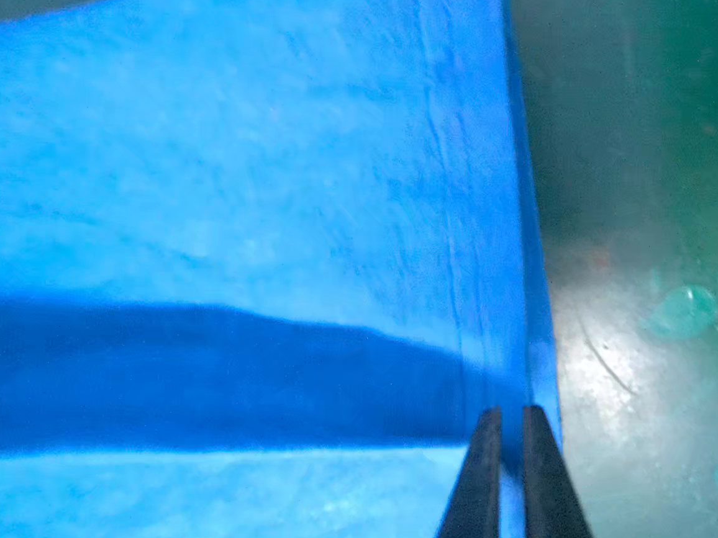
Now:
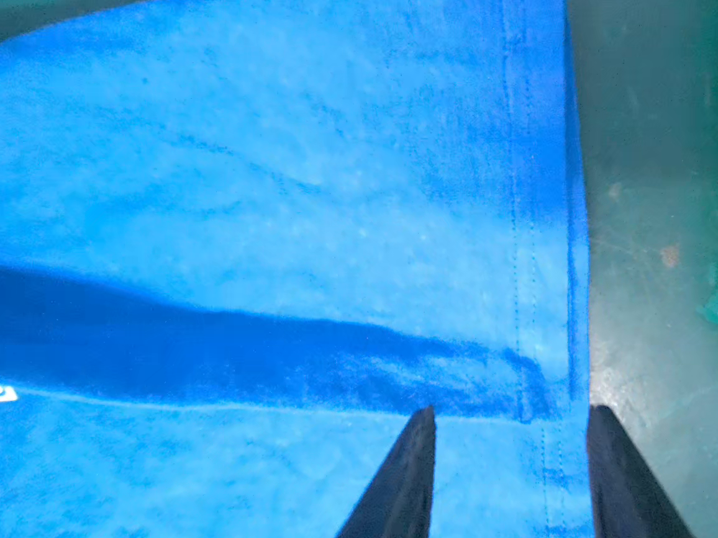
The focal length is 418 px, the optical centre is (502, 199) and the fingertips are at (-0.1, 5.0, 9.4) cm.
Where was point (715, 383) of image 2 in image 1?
[671, 410]
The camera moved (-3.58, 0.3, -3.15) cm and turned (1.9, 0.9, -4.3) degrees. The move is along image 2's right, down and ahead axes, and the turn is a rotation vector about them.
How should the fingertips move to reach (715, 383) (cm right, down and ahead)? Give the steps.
Same point in image 1: (671, 410)
Lens distortion: small
Without the rotation = (671, 410) rotated by (-1.9, -0.9, 4.3) degrees = (649, 438)
Disparity in x = 649 - 715 = -66 px
Pixels from centre = 649 - 502 = 147 px
Depth = (focal length * move right - pixels from centre * move ahead) / disparity = (418 * (-3.58) - 147 * (-3.15)) / (-66) = (-1496.44 - (-463.05)) / (-66) = -1033.39 / (-66) = 15.7 cm
Right of the camera ≈ 8.0 cm
Down from the camera ≈ 6.5 cm
Offset = (right, down, depth) - fingertips = (8.0, 6.5, 15.7) - (-0.1, 5.0, 9.4) = (8.1, 1.5, 6.3) cm
Between the fingers? no
